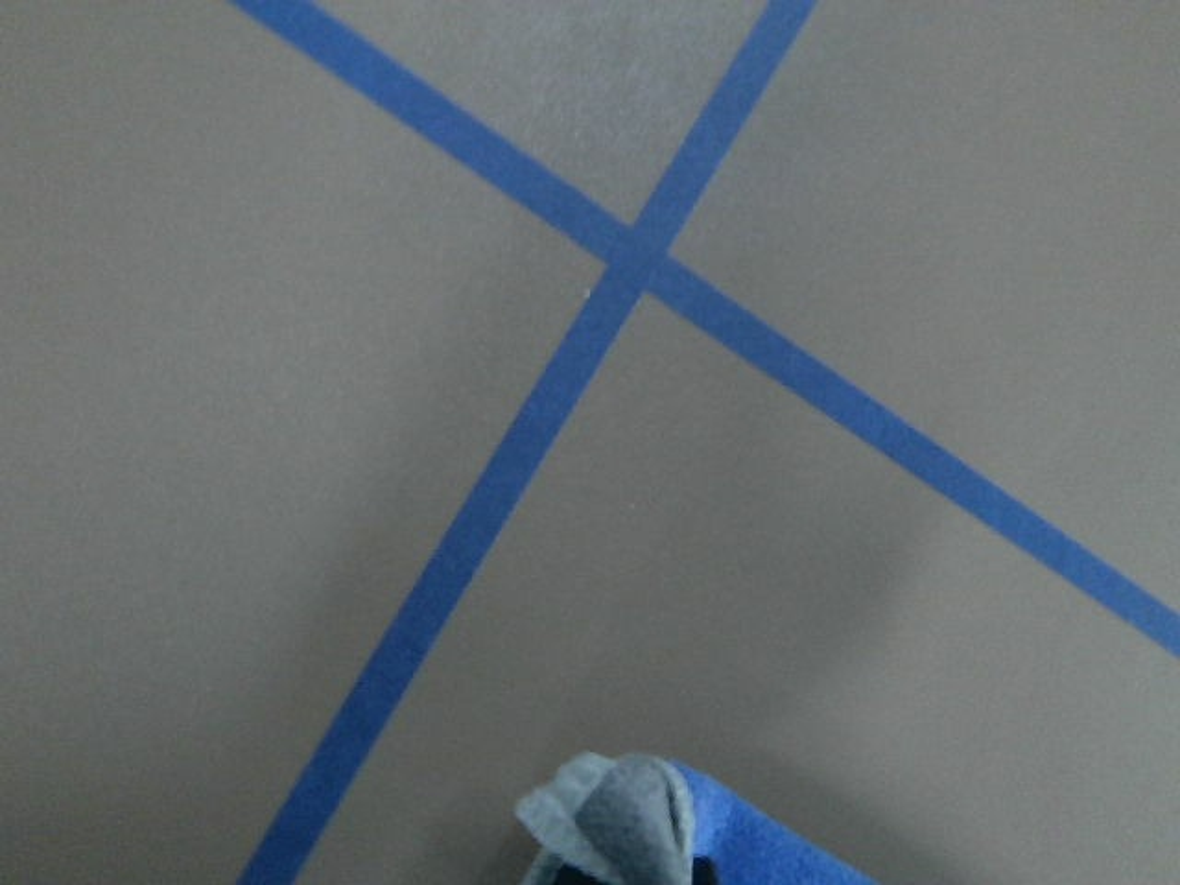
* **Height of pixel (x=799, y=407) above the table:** 0.0 centimeters.
